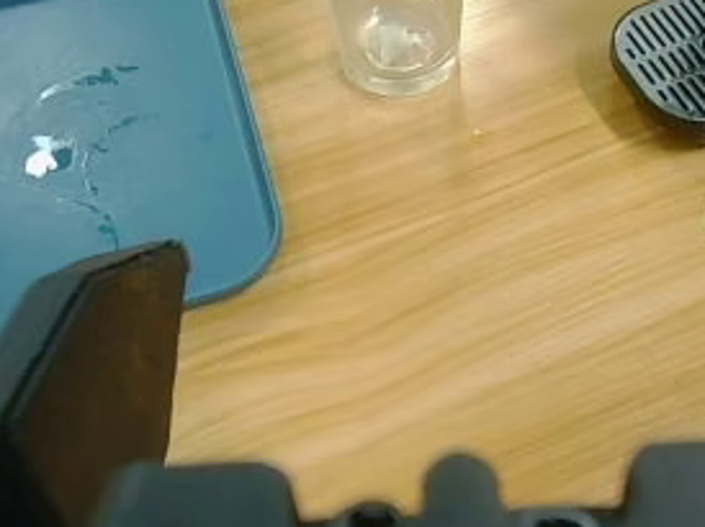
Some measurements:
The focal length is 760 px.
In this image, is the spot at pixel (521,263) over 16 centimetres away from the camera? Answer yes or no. yes
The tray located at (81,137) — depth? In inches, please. 16.3 inches
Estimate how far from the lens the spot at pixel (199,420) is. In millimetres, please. 333 millimetres
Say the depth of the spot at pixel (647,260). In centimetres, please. 34.8 centimetres
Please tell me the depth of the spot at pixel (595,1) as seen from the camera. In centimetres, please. 43.1 centimetres
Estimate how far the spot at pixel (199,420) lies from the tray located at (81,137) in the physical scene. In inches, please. 6.7 inches
